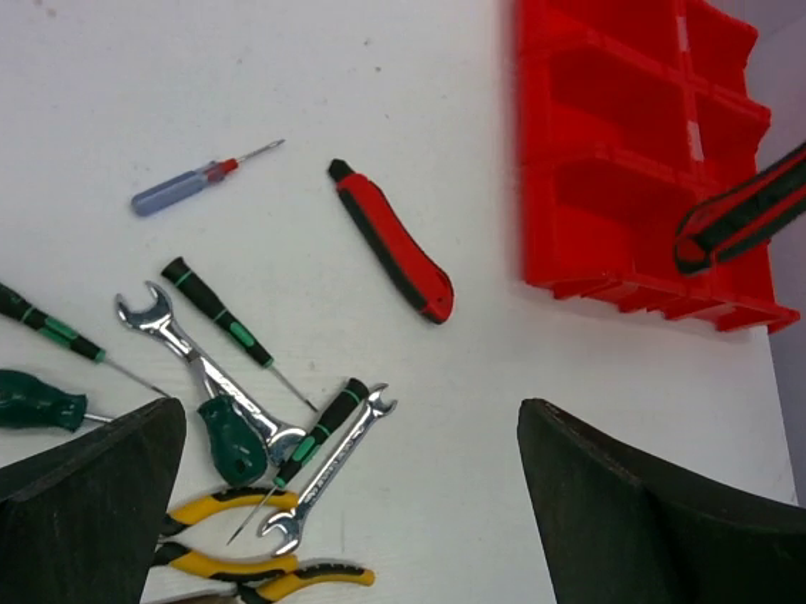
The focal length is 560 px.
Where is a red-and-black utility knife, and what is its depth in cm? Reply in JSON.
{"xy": [752, 214], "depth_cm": 32.8}
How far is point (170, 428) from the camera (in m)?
0.14
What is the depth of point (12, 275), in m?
0.35
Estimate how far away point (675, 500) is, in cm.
7.7
